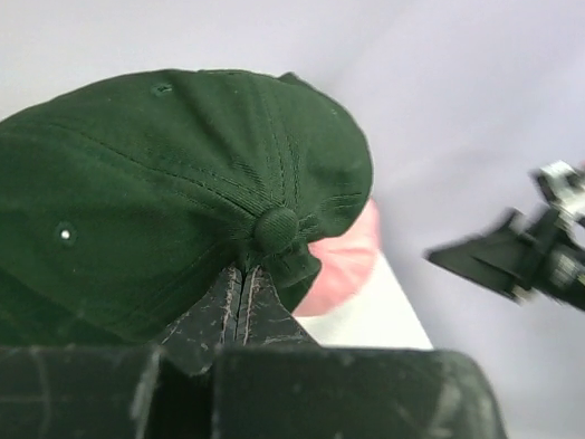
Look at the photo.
Q: How far off is the spot at (x=494, y=191) from whoever took this picture? Answer in a sentence.
A: The camera is separated from the spot at (x=494, y=191) by 30.2 in.
Q: How far off is the spot at (x=387, y=264) from whoever took this picture? Answer in a sentence.
A: The camera is separated from the spot at (x=387, y=264) by 35.8 in.
Q: How far off is the spot at (x=32, y=144) from whoever took this picture? Answer in a sentence.
A: The camera is separated from the spot at (x=32, y=144) by 5.3 in.
Q: How far off is the spot at (x=72, y=295) from whoever took this picture? Answer in a sentence.
A: The camera is separated from the spot at (x=72, y=295) by 5.4 in.
